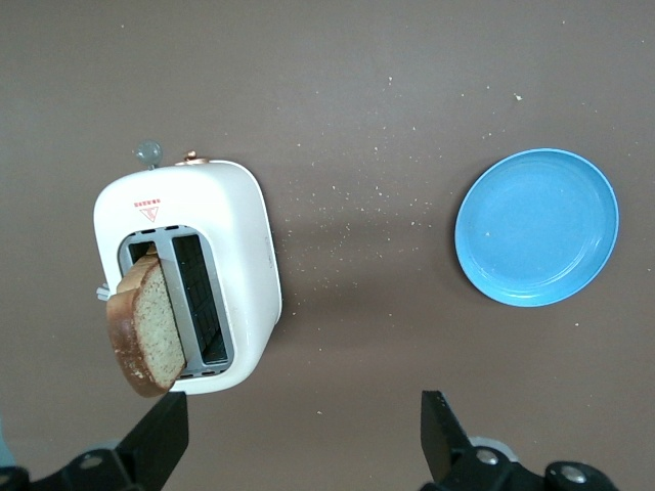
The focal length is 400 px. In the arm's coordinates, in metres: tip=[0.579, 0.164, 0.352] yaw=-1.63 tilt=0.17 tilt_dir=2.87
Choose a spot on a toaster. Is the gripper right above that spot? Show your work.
Toaster: pixel (199, 209)
Going straight down, the gripper lands at: (332, 227)
Gap right in the image ≈ -0.109 m
Gap up in the image ≈ 0.051 m
Image right, in the arm's axes = (cos(yaw), sin(yaw)) = (cos(-1.63), sin(-1.63)) = (-0.059, -0.998)
Image up, in the arm's axes = (-sin(yaw), cos(yaw)) = (0.998, -0.059)
Move = gap right * image right + gap up * image up = -0.109 * (-0.059, -0.998) + 0.051 * (0.998, -0.059) = (0.057, 0.106) m
New position = tip + move = (0.579, 0.164) + (0.057, 0.106) = (0.636, 0.270) m
Distance to move = sqrt(0.057^2 + 0.106^2) = 0.120 m
Lined up (within 0.02 m)? 0.120 >= 0.02, so no
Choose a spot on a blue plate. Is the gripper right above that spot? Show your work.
Blue plate: pixel (537, 225)
Going straight down, the gripper lands at: (332, 227)
Gap right in the image ≈ 0.259 m
Gap up in the image ≈ -0.001 m
Image right, in the arm's axes = (cos(yaw), sin(yaw)) = (cos(-1.63), sin(-1.63)) = (-0.059, -0.998)
Image up, in the arm's axes = (-sin(yaw), cos(yaw)) = (0.998, -0.059)
Move = gap right * image right + gap up * image up = 0.259 * (-0.059, -0.998) + (-0.001) * (0.998, -0.059) = (-0.016, -0.258) m
New position = tip + move = (0.579, 0.164) + (-0.016, -0.258) = (0.563, -0.094) m
Distance to move = sqrt((-0.016)^2 + (-0.258)^2) = 0.258 m
Lined up (within 0.02 m)? 0.258 >= 0.02, so no
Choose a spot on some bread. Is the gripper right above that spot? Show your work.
Bread: pixel (144, 337)
Going straight down, the gripper lands at: (332, 227)
Gap right in the image ≈ -0.142 m
Gap up in the image ≈ -0.041 m
Image right, in the arm's axes = (cos(yaw), sin(yaw)) = (cos(-1.63), sin(-1.63)) = (-0.059, -0.998)
Image up, in the arm's axes = (-sin(yaw), cos(yaw)) = (0.998, -0.059)
Move = gap right * image right + gap up * image up = -0.142 * (-0.059, -0.998) + (-0.041) * (0.998, -0.059) = (-0.033, 0.144) m
New position = tip + move = (0.579, 0.164) + (-0.033, 0.144) = (0.546, 0.308) m
Distance to move = sqrt((-0.033)^2 + 0.144^2) = 0.148 m
Lined up (within 0.02 m)? 0.148 >= 0.02, so no
